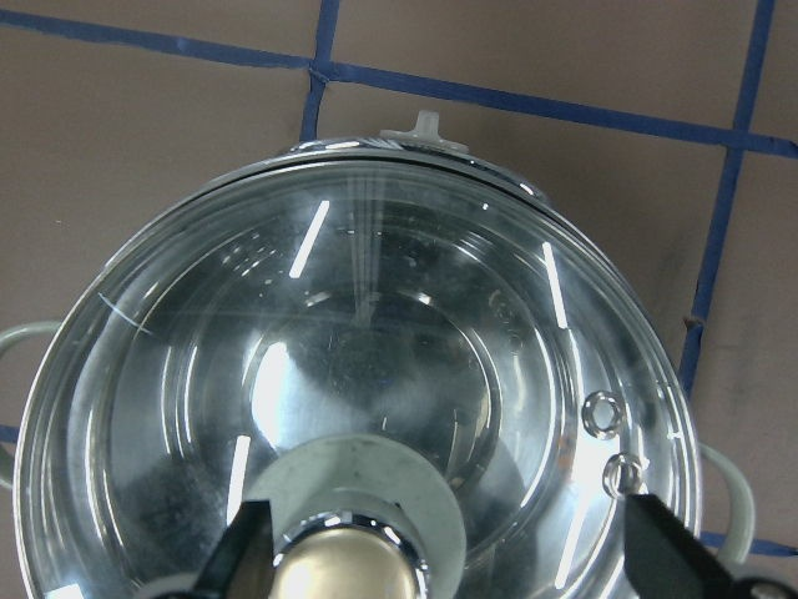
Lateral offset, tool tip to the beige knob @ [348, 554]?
1.0 inches to the left.

